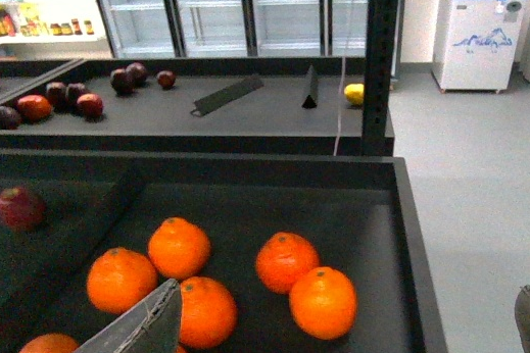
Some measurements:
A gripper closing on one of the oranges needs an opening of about 9 cm.
